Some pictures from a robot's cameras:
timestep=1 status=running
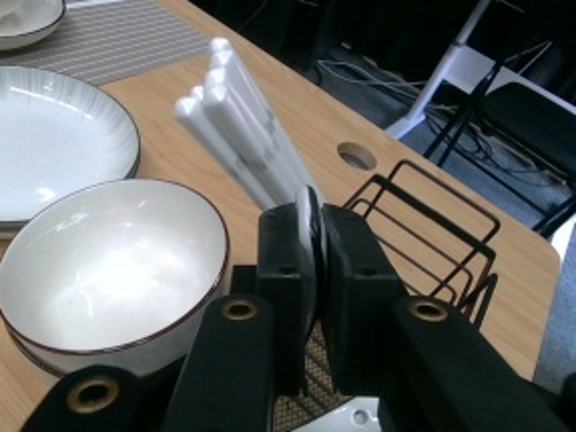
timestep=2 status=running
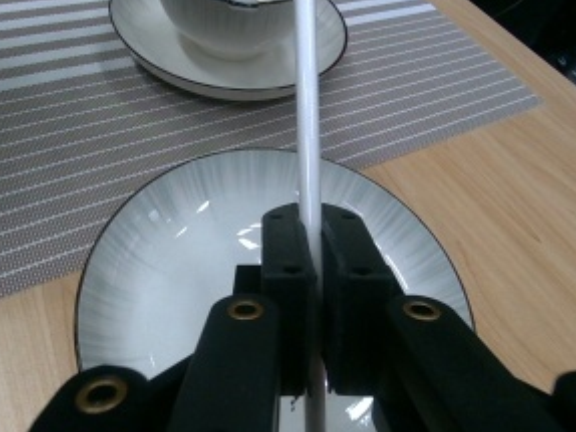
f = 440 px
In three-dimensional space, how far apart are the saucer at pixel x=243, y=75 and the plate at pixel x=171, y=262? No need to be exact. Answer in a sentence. The vector from the saucer at pixel x=243, y=75 to the plate at pixel x=171, y=262 has a length of 17 cm.
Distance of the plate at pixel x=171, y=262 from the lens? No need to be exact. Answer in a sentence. The plate at pixel x=171, y=262 sits 22 cm from the camera.
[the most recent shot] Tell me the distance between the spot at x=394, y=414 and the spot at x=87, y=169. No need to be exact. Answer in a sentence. The vector from the spot at x=394, y=414 to the spot at x=87, y=169 has a length of 24 cm.
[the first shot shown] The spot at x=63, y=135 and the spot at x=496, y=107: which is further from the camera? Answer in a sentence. Of the spot at x=63, y=135 and the spot at x=496, y=107, the more distant from the viewpoint is the spot at x=496, y=107.
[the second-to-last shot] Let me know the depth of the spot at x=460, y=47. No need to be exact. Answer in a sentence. The estimated depth of the spot at x=460, y=47 from the camera is 168 cm.
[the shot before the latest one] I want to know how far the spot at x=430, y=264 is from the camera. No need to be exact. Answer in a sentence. The distance between the camera and the spot at x=430, y=264 comes out to 43 cm.
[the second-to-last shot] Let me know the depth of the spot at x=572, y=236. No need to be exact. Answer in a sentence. The estimated depth of the spot at x=572, y=236 from the camera is 177 cm.
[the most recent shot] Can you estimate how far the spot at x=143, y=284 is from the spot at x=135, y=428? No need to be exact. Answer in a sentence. The segment joining the spot at x=135, y=428 and the spot at x=143, y=284 has a length of 16 cm.
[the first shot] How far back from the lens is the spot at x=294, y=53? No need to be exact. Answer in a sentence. The distance between the camera and the spot at x=294, y=53 comes out to 190 cm.
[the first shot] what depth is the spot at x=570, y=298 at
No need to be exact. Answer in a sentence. The spot at x=570, y=298 lies at roughly 149 cm from the camera.
